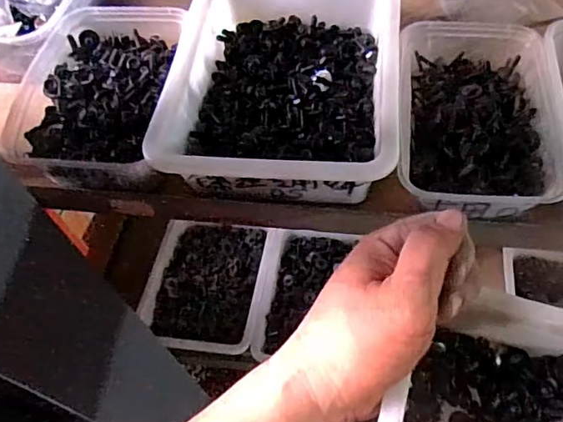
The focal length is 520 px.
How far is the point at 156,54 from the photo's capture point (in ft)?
1.469

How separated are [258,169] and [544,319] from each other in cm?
21.5

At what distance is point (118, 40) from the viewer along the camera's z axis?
0.467 m

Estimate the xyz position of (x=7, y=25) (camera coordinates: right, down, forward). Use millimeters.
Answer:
(-255, -175, 508)

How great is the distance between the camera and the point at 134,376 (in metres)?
0.688

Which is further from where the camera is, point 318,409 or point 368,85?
point 368,85

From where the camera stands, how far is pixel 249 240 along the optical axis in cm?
88.5

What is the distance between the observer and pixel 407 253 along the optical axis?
269mm

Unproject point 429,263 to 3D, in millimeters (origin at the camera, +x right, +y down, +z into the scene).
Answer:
(76, 27, 261)

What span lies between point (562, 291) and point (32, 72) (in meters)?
0.793

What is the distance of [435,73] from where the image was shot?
0.424 meters

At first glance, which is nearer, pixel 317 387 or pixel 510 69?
pixel 317 387

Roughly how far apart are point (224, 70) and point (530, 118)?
0.262 metres

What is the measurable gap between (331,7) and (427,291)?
1.095 feet

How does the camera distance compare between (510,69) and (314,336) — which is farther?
(510,69)

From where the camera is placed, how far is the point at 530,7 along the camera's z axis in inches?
20.02

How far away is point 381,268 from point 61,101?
0.977 feet

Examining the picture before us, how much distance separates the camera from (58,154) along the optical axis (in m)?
0.398

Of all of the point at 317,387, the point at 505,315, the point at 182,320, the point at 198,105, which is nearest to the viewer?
the point at 317,387

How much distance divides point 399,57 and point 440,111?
0.178ft

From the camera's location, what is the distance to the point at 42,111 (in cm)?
43.3

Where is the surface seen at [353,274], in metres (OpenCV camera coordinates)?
(0.040, 0.035, 0.282)

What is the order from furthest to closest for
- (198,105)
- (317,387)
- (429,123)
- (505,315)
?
(198,105) > (429,123) > (505,315) > (317,387)
